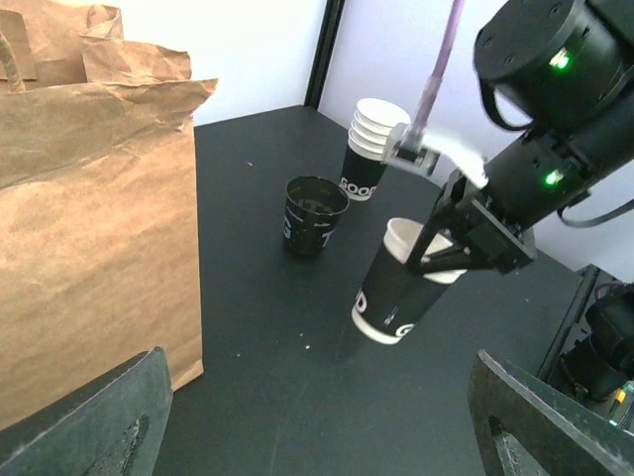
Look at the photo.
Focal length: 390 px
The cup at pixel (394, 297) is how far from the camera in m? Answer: 0.360
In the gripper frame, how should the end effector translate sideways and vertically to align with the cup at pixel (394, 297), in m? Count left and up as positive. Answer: [-0.067, -0.131]
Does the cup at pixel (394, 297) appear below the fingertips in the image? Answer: no
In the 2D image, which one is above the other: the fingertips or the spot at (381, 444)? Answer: the fingertips
